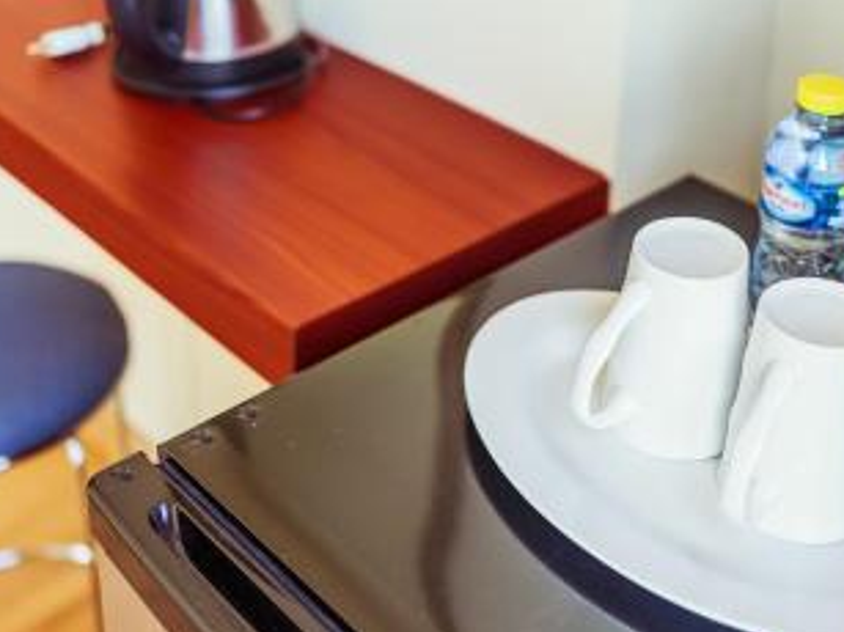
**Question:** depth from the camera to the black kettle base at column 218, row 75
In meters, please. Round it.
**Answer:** 1.60 meters

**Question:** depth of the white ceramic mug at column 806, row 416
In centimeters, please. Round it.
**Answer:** 114 centimeters

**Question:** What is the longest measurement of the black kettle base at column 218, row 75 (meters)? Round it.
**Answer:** 0.15 meters

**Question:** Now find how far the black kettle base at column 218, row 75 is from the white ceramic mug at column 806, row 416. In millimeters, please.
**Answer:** 625 millimeters

